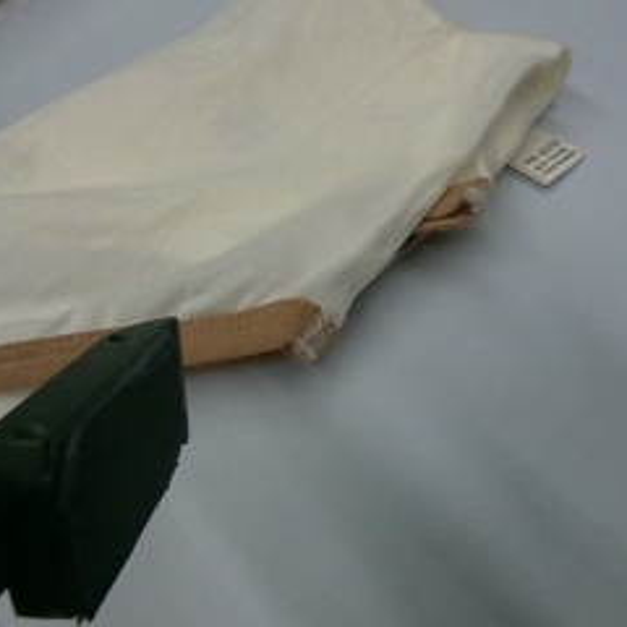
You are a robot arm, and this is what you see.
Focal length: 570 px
Judging by the image, how wide do you think the small white label at pixel <549, 158> is?
Answer:
1.6 centimeters
Report the point-to-point distance between the cloth at pixel <186, 171> and the small white label at pixel <549, 158>.
Options: 12.2 centimeters | 21.5 centimeters
Answer:
12.2 centimeters
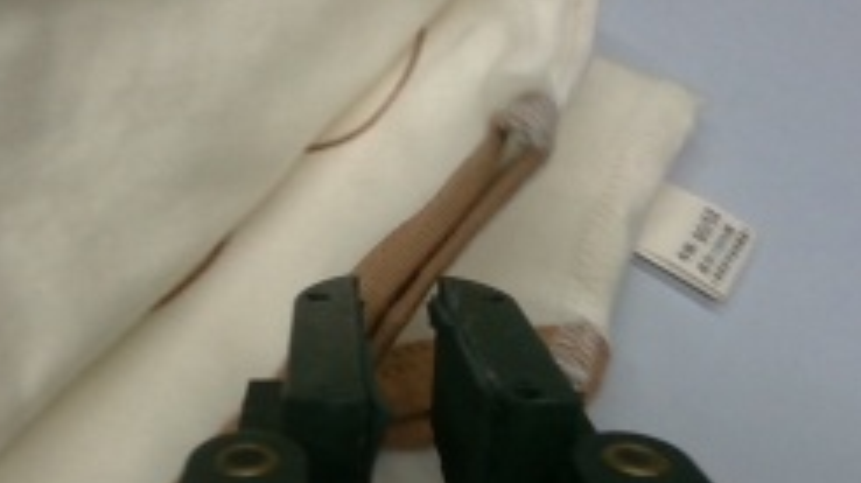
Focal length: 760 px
Report the point-to-point distance between the cloth at pixel <120, 229> and the small white label at pixel <698, 243>.
Options: 10.8 centimeters | 20.5 centimeters
Answer:
10.8 centimeters
